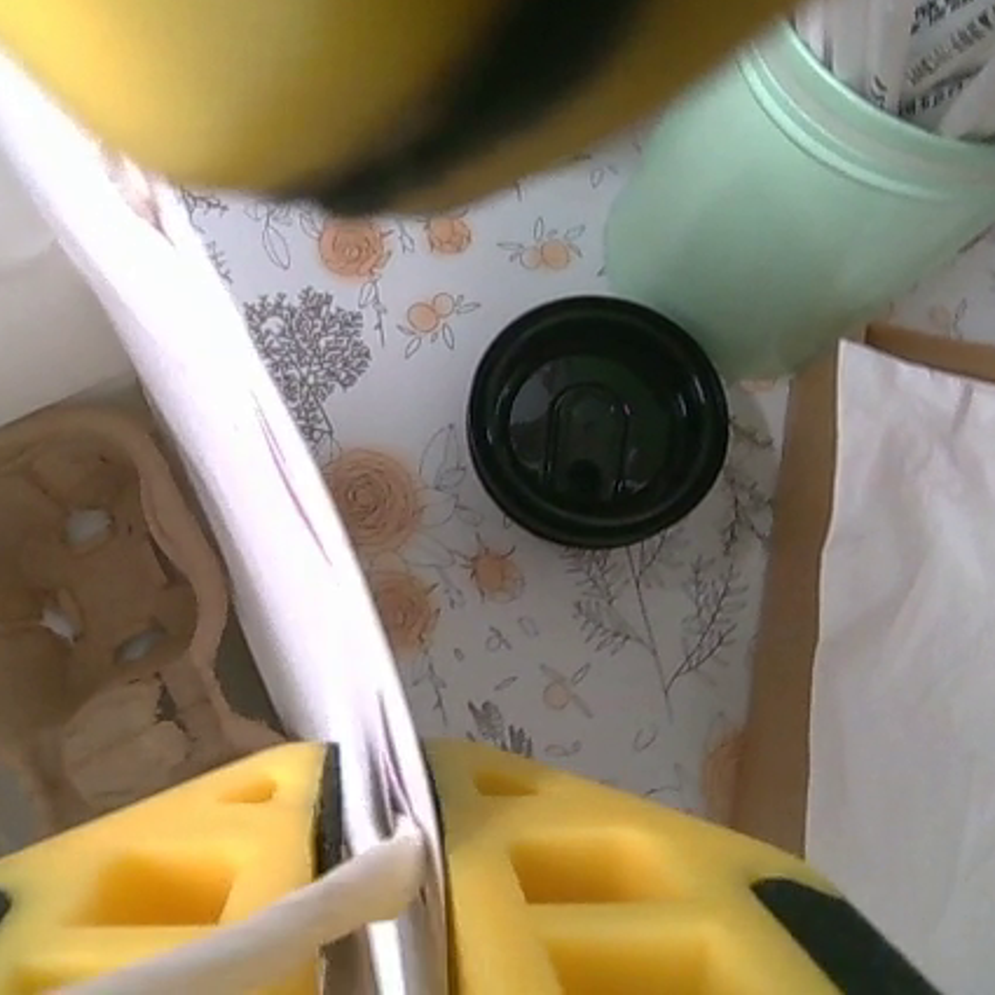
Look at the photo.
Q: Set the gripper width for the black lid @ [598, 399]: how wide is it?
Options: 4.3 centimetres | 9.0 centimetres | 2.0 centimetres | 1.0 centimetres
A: 9.0 centimetres
